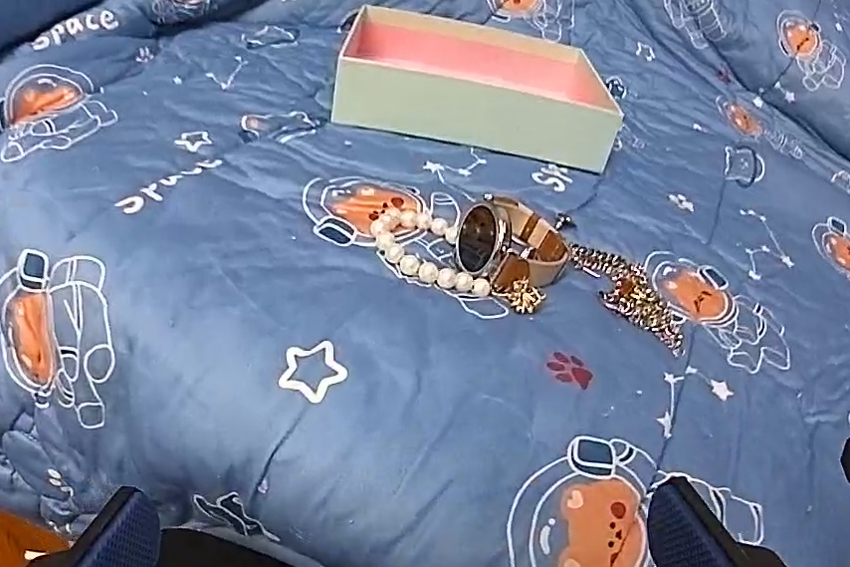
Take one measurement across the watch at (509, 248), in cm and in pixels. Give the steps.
Actual span: about 6.0 cm
Opposite edges: (464, 216), (553, 280)
Span in the image = sqrt((553 - 464)^2 + (280 - 216)^2) = 110 px
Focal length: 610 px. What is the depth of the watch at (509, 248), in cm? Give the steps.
Distance = focal length * actual span / span in the image = 610 * 6.0 / 110 = 33.3 cm
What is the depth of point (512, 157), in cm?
41.4
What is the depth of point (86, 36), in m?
0.397
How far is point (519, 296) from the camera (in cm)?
30.0
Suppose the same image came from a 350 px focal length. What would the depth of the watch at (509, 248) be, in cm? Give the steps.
Distance = focal length * actual span / span in the image = 350 * 6.0 / 110 = 19.1 cm
